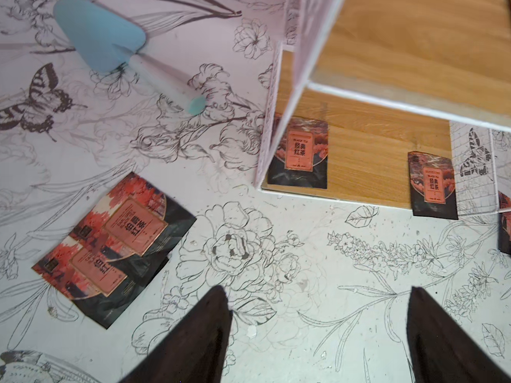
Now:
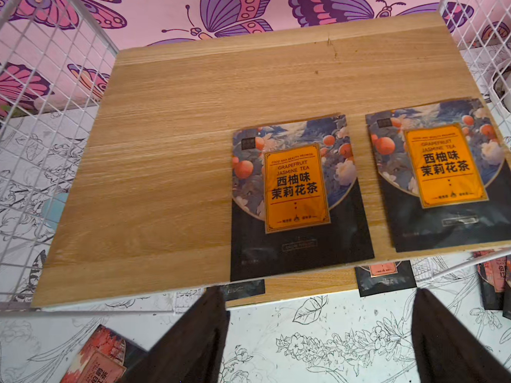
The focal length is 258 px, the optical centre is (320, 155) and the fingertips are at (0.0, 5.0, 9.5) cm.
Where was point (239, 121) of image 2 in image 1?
out of view
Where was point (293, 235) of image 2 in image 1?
out of view
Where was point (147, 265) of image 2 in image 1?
[445, 75]
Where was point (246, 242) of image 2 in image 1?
out of view
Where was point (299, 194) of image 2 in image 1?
out of view
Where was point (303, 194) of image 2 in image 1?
out of view
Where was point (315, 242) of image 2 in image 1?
out of view
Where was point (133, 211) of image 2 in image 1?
[416, 9]
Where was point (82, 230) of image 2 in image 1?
[357, 4]
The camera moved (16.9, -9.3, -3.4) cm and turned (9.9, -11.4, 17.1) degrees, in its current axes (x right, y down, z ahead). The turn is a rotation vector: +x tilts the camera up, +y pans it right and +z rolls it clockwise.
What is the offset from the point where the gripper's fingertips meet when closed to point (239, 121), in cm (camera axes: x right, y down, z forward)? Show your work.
In image 1: out of view, so can't triangulate
Depth by eye ≈ 18.9 cm
Right of the camera ≈ -5.9 cm
Down from the camera ≈ -2.3 cm
Offset = (right, down, depth) - fingertips = (-5.9, -2.3, 18.9) - (0.0, 5.0, 9.5) = (-5.9, -7.3, 9.4) cm
Between the fingers? no
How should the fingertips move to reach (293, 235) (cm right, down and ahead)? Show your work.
In image 1: out of view, so can't triangulate
Depth by eye ≈ 14.9 cm
Right of the camera ≈ -1.5 cm
Down from the camera ≈ 4.3 cm
Offset = (right, down, depth) - fingertips = (-1.5, 4.3, 14.9) - (0.0, 5.0, 9.5) = (-1.5, -0.7, 5.4) cm
Between the fingers? no
